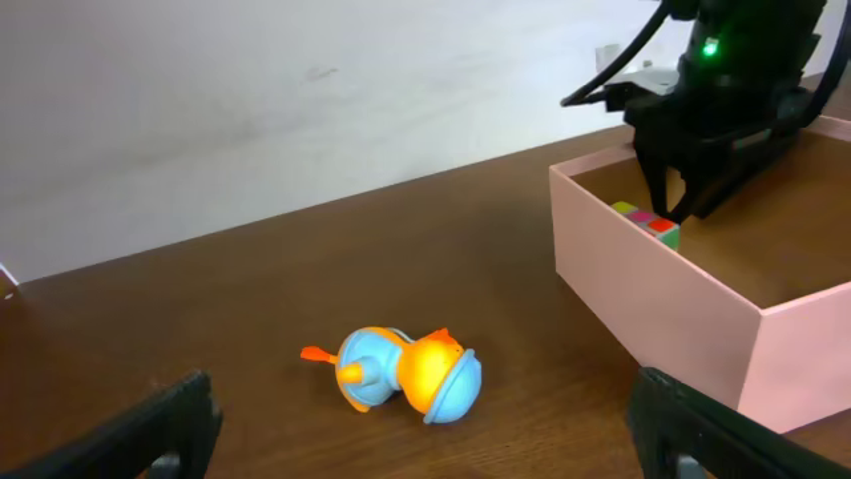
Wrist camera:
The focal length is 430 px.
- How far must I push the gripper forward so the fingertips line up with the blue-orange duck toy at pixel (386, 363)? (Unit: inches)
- around 5.6 in
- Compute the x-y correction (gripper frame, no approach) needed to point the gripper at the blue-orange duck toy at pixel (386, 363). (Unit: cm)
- left 2.6 cm; down 12.0 cm
